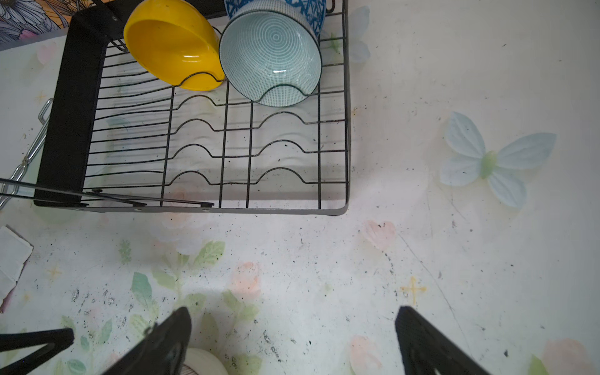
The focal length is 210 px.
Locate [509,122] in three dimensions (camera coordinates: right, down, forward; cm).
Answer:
(24.1, -8.1, 23.5)

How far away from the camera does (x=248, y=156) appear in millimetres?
290

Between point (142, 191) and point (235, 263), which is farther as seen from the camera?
point (142, 191)

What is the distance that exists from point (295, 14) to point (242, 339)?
0.338 metres

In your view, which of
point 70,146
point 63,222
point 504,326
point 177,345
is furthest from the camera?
point 63,222

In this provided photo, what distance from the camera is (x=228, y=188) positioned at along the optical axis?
29.2cm

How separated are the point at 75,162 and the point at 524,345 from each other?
598 mm

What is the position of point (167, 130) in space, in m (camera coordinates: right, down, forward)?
(-0.197, -0.100, 0.327)

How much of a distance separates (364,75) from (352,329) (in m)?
0.295

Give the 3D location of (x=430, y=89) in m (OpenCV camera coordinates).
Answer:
(0.167, -0.126, 0.258)

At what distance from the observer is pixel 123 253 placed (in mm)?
317

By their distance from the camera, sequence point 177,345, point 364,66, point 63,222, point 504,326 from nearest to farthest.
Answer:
point 177,345
point 504,326
point 364,66
point 63,222

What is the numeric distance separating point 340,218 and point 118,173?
356mm

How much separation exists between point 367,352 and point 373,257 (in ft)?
0.318

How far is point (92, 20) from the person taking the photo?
0.327 m

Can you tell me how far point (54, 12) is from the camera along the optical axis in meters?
0.425

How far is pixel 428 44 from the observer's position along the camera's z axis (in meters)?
0.266

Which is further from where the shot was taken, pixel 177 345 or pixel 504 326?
pixel 504 326

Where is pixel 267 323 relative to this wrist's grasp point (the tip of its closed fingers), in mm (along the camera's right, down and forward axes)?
(-32, 93, 165)

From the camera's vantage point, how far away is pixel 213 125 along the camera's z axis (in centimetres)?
30.9

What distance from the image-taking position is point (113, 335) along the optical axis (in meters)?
0.301

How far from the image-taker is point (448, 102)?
25.1cm

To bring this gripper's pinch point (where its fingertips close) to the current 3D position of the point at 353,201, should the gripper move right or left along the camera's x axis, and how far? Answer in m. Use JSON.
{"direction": "right", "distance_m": 0.074}

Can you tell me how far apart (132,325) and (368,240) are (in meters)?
0.345

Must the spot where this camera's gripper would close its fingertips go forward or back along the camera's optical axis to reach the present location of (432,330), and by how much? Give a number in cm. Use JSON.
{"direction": "back", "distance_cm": 1.8}

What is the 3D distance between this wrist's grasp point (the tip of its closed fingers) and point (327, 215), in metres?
0.175
